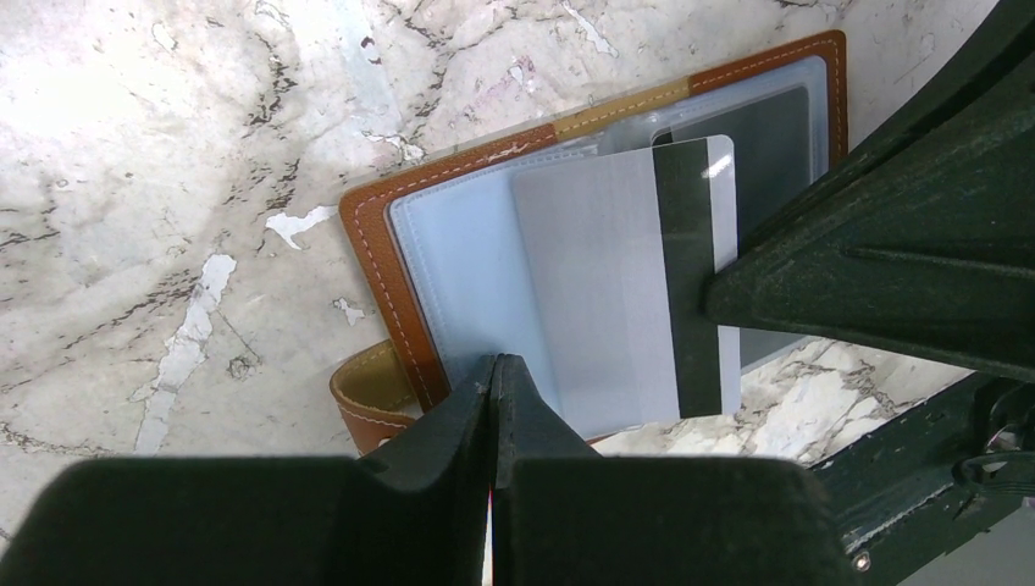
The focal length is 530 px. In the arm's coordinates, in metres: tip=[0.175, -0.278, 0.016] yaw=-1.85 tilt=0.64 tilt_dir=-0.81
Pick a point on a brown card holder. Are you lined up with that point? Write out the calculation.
Brown card holder: at (393, 375)
Spot straight below the gripper: (487, 353)
Error right in the image ≈ -0.027 m
Error up in the image ≈ 0.001 m
Image right, in the arm's axes = (cos(yaw), sin(yaw)) = (cos(-1.85), sin(-1.85)) = (-0.276, -0.961)
Image up, in the arm's axes = (-sin(yaw), cos(yaw)) = (0.961, -0.276)
Move = error right × image right + error up × image up = -0.027 × (-0.276, -0.961) + 0.001 × (0.961, -0.276) = (0.008, 0.026) m
Target = tip + move = (0.175, -0.278) + (0.008, 0.026) = (0.183, -0.252) m
Length of the move = √(0.008² + 0.026²) = 0.027 m
Lined up (within 0.02 m)? 0.027 ≥ 0.02, so no
